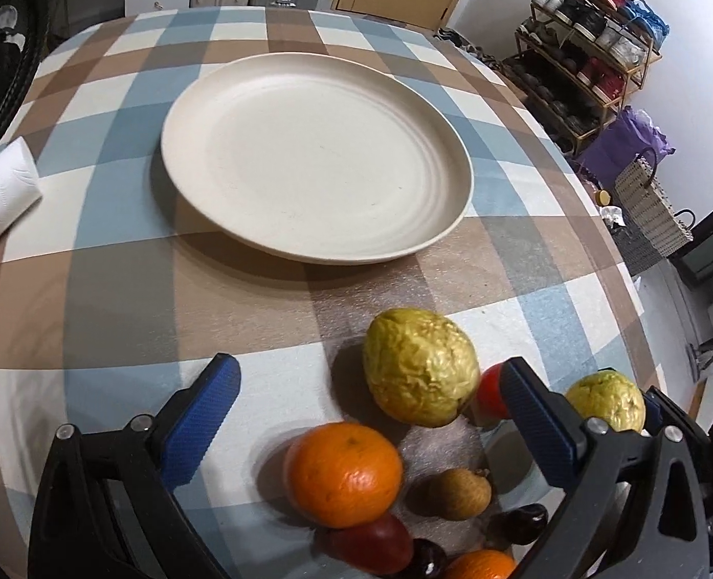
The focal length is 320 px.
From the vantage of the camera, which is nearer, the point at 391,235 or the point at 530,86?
the point at 391,235

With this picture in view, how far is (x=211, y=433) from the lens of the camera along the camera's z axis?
0.085m

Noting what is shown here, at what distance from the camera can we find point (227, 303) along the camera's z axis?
0.136 meters

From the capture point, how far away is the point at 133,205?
0.455 ft

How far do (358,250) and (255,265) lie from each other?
5.2 cm

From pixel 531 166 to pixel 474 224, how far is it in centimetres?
14.6

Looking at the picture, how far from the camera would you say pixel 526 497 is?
13.1 centimetres

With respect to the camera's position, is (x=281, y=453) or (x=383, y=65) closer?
(x=281, y=453)

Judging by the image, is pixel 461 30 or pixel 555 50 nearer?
pixel 555 50

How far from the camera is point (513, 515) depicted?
0.390 feet

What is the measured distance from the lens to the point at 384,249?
0.510ft

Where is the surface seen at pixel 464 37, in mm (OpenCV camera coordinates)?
(754, -1773, 1595)

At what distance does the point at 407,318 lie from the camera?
0.387ft

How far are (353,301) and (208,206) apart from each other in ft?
0.279

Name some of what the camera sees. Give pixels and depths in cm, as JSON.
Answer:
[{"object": "shoe rack", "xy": [589, 63], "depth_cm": 79.1}, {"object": "yellow guava", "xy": [421, 366], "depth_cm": 10.6}, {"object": "empty cream plate", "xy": [310, 149], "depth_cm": 18.6}, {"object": "orange", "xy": [344, 467], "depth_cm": 8.7}, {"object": "red tomato", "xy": [490, 390], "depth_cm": 13.5}]

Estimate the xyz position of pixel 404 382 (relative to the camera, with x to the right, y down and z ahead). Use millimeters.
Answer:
(16, 33, 107)

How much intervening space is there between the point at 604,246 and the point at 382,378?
12.22 inches

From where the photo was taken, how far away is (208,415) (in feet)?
0.282
